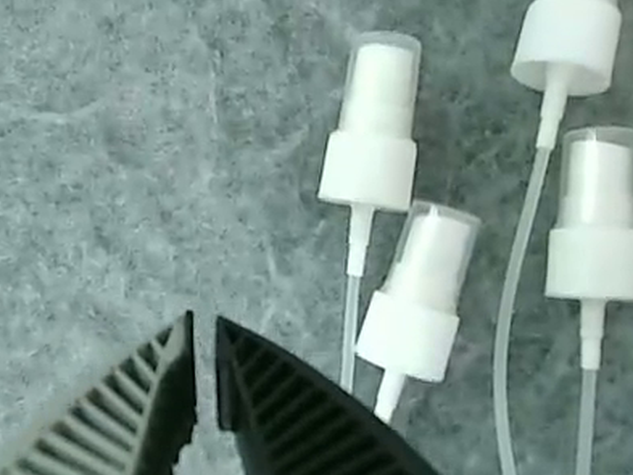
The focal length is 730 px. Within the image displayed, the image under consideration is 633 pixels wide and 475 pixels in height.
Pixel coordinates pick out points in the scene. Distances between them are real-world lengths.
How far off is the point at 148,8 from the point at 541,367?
133 millimetres

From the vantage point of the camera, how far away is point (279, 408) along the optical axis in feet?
0.360

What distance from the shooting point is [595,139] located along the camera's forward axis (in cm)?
17.4

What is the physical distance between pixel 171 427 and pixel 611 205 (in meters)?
0.112

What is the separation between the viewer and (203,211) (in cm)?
18.3

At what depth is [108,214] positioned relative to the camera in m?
0.184

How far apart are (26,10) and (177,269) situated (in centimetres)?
7.6

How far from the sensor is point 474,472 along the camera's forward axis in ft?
0.604

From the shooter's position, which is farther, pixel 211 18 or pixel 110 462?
pixel 211 18

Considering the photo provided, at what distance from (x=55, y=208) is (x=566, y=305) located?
13.1 cm

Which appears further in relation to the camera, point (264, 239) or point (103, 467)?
point (264, 239)

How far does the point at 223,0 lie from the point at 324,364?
95mm

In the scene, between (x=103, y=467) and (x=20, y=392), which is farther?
(x=20, y=392)

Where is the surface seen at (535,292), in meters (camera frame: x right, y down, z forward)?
(0.054, 0.014, 0.183)

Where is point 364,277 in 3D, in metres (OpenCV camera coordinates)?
(0.012, 0.010, 0.183)

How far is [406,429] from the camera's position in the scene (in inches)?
7.24

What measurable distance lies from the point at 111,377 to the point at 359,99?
0.309 feet

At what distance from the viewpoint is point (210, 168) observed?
0.183m

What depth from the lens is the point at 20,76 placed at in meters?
0.183

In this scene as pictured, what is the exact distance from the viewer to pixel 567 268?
16.8 centimetres

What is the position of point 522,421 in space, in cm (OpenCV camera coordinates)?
(5.1, 4.6, 18.4)
